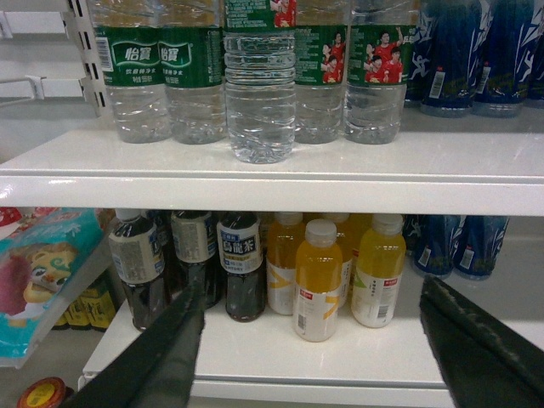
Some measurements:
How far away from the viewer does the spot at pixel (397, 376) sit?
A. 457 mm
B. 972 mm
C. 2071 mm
A
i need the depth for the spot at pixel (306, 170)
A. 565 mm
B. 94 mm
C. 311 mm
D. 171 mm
C
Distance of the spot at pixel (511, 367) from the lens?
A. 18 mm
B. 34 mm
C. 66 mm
C
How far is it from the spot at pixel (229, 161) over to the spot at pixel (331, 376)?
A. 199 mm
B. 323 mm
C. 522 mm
B
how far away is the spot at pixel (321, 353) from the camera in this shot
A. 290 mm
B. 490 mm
B
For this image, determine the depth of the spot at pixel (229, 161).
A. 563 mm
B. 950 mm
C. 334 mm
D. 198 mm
C
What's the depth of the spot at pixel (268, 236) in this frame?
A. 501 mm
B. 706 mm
A
